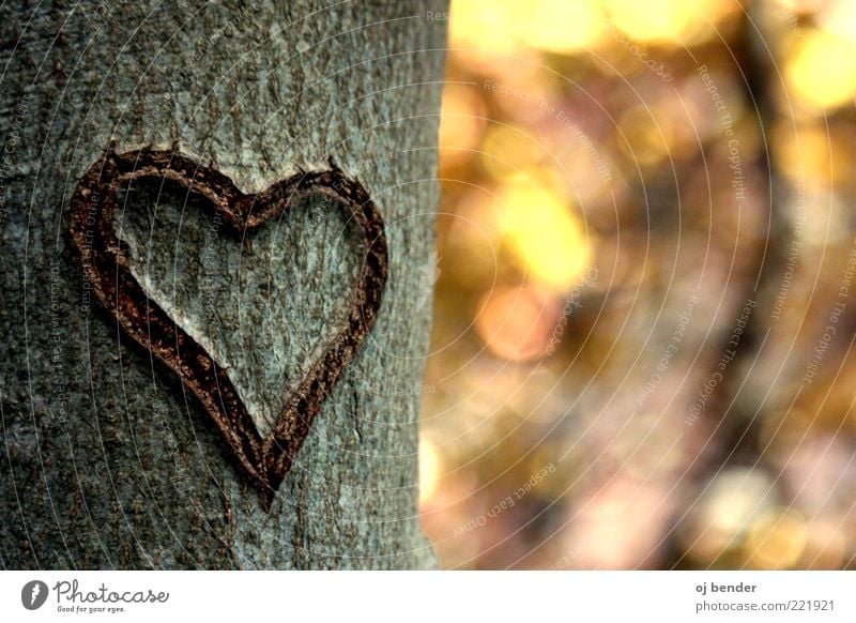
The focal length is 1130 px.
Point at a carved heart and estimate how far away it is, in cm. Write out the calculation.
Position in the image: (176, 338)
Edge pixels: (111, 152), (317, 412)
Apparent size = √((317 - 111)² + (412 - 152)²) = 332 px
True size ≈ 12.7 cm
Depth = focal length × true size / apparent size = 1130 × 12.7 / 332 = 43.2 cm
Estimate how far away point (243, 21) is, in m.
0.441
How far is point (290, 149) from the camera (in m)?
0.447
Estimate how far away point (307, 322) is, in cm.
45.5
